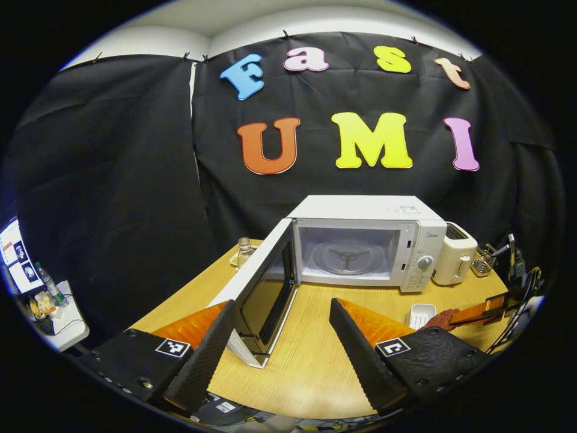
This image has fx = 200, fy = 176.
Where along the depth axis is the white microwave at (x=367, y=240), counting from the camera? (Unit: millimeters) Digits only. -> 615
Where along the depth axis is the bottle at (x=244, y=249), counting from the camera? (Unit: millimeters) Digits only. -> 417
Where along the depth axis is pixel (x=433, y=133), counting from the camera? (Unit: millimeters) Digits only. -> 583
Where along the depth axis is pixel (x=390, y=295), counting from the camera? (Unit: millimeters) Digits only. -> 429
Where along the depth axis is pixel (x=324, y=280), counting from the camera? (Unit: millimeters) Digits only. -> 511
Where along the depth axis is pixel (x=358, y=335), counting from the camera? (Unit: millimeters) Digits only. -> 86
